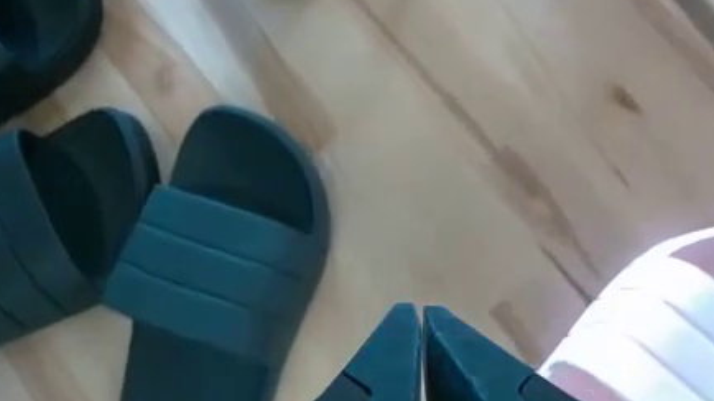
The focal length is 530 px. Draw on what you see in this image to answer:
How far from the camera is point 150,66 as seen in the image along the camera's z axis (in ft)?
1.13

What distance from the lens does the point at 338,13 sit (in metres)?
0.33

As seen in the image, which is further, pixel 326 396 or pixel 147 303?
pixel 147 303

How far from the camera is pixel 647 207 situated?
27.6 cm

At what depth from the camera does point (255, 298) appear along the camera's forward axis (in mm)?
273

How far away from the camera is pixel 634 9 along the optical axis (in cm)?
29.1

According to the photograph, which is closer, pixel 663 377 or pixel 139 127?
pixel 663 377

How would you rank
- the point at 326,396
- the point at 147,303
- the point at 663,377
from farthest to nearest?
the point at 147,303, the point at 663,377, the point at 326,396

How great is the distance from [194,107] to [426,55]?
14.3cm

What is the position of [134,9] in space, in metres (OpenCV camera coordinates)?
(-0.141, -0.121, 0.355)

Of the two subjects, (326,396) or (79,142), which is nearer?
(326,396)

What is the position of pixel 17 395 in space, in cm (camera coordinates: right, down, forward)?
(-21.2, 12.2, 33.3)

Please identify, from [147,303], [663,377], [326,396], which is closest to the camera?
[326,396]

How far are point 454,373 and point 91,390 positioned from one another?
316mm

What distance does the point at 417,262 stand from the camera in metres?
0.30

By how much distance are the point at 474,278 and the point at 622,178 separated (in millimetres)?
95

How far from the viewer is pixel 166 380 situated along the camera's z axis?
0.28m

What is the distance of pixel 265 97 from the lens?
1.073 feet

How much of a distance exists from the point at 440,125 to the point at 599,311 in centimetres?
13.0

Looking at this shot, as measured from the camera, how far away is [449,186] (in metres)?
0.30

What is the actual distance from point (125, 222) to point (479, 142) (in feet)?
0.67

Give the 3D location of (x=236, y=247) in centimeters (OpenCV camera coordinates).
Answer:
(-6.1, 2.4, 27.3)

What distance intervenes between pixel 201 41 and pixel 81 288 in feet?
0.53
